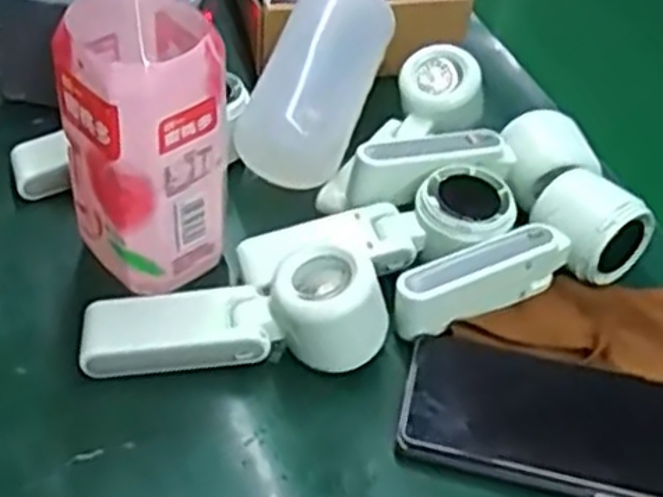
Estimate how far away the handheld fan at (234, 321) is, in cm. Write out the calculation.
Opposite edges: (83, 319), (389, 313)
Physical size ≈ 17.1 cm
Size in the image = √((389 − 83)² + (319 − 313)²) = 306 px
Focal length ≈ 890 px
Depth = focal length × physical size ÷ size in the image = 890 × 17.1 ÷ 306 = 49.7 cm
